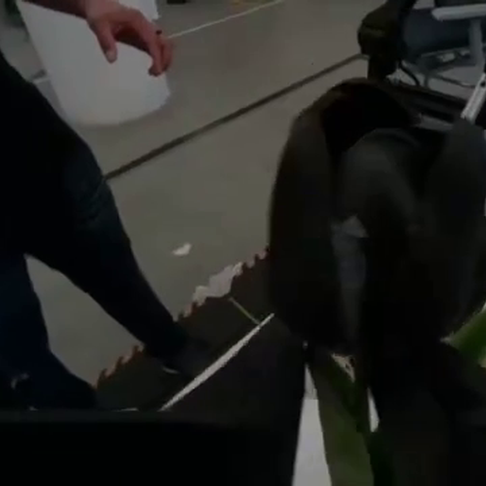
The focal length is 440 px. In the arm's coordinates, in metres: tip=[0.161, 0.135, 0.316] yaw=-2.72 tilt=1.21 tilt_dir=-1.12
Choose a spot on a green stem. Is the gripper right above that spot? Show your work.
Green stem: at (335, 404)
Where the gripper would land: (338, 320)
Gap right in the image ≈ -0.002 m
Gap up in the image ≈ -0.017 m
Image right, in the arm's axes = (cos(yaw), sin(yaw)) = (cos(-2.72), sin(-2.72)) = (-0.912, -0.409)
Image up, in the arm's axes = (-sin(yaw), cos(yaw)) = (0.409, -0.912)
Move = gap right × image right + gap up × image up = -0.002 × (-0.912, -0.409) + (-0.017) × (0.409, -0.912) = (-0.005, 0.016) m
Target = tip + move = (0.161, 0.135) + (-0.005, 0.016) = (0.156, 0.151) m
Distance to move = √((-0.005)² + 0.016²) = 0.017 m
Lined up (within 0.02 m)? 0.017 < 0.02, so yes
